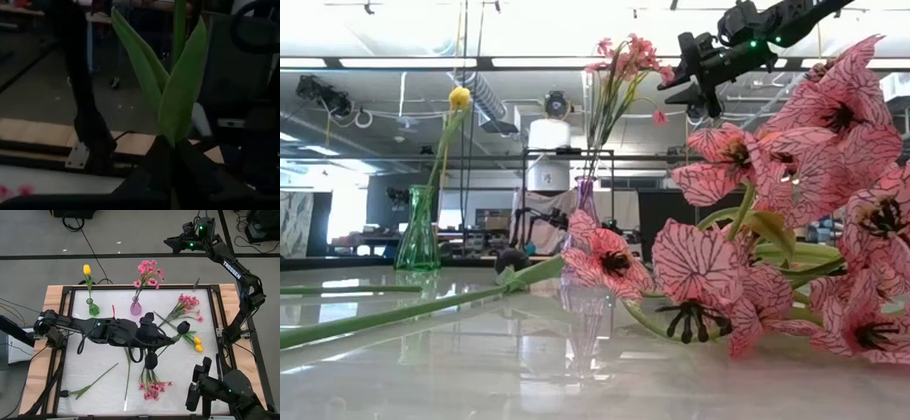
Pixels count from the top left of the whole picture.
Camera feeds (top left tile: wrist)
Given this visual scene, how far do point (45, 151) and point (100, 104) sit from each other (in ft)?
5.621

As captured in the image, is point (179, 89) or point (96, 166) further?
point (96, 166)

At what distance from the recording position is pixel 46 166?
23.19 inches

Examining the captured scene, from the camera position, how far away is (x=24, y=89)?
2.509 meters

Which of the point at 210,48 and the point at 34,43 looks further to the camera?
the point at 34,43

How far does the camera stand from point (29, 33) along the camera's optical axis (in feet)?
12.902

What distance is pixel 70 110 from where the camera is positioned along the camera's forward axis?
2260 mm

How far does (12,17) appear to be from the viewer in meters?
3.794

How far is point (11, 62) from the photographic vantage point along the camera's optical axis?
3007mm

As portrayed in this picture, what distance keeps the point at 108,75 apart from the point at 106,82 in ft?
0.592

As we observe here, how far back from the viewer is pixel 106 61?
10.588 ft

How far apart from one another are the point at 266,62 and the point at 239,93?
0.230 m

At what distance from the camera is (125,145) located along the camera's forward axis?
0.691 meters

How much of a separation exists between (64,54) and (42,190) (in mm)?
331

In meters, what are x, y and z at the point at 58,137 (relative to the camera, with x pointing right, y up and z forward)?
(-0.240, -0.096, 0.689)

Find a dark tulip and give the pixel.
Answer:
[169, 86]

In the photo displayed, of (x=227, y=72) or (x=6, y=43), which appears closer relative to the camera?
(x=227, y=72)

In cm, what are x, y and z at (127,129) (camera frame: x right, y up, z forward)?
(-10.4, -21.8, 204.4)
